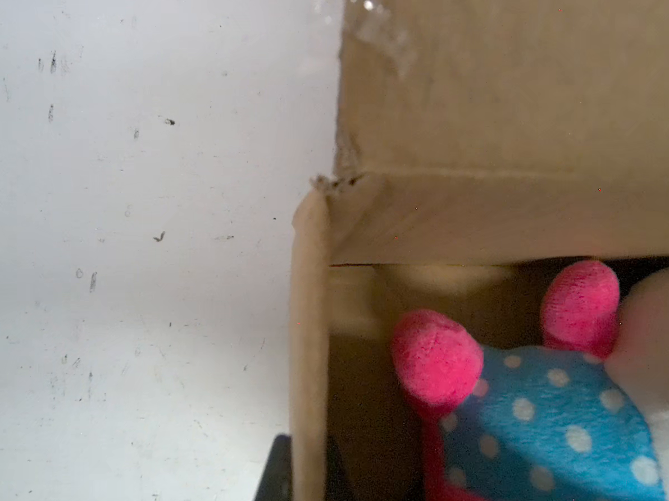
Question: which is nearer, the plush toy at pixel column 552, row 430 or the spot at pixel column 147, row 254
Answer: The plush toy at pixel column 552, row 430.

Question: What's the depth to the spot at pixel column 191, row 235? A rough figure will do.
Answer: That's 235 millimeters.

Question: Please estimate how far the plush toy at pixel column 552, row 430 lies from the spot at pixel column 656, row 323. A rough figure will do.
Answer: Approximately 57 millimeters.

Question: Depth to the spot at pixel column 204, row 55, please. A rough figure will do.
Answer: I'd estimate 259 millimeters.

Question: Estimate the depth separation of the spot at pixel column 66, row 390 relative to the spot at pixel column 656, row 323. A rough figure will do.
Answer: The spot at pixel column 66, row 390 sits 55 millimeters further back.

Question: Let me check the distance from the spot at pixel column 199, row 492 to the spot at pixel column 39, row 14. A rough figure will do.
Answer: About 329 millimeters, straight-line.

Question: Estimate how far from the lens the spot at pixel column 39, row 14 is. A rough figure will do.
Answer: Maybe 257 millimeters.

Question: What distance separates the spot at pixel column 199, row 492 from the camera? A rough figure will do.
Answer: Maybe 210 millimeters.

